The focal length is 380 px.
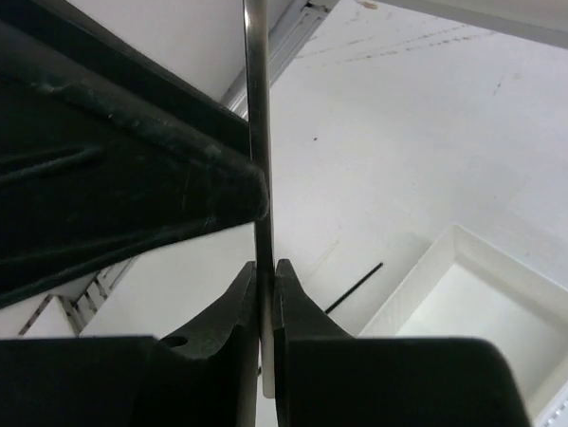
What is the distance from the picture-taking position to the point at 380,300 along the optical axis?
39.7cm

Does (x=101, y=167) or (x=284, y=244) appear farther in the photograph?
(x=284, y=244)

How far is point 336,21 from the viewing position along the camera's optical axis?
57.2cm

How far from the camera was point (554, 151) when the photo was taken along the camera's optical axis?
1.207 feet

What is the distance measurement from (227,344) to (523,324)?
0.352m

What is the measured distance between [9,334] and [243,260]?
0.500 metres

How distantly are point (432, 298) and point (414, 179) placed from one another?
0.135 meters

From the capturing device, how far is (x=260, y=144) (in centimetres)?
10.2

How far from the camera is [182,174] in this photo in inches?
3.05

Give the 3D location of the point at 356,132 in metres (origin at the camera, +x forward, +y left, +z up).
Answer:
(0.486, -0.093, 0.105)

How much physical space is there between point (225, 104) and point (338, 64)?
0.225 meters

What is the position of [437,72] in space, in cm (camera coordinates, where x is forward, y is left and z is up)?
(46.0, -18.8, 17.3)

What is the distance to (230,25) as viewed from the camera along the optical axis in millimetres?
647

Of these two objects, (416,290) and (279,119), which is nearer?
(416,290)

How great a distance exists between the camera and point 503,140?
0.395 metres

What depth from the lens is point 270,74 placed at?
1.998ft

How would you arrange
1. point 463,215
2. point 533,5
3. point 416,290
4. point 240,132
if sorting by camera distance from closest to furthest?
1. point 240,132
2. point 416,290
3. point 463,215
4. point 533,5

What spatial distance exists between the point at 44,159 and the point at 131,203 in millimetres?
18

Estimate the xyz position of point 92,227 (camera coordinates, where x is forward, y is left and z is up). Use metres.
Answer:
(0.079, 0.041, -0.003)

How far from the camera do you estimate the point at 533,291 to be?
0.304 m

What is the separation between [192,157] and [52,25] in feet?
0.152

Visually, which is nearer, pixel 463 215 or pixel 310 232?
pixel 463 215

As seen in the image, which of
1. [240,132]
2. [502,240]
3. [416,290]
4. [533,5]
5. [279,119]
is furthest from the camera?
[279,119]
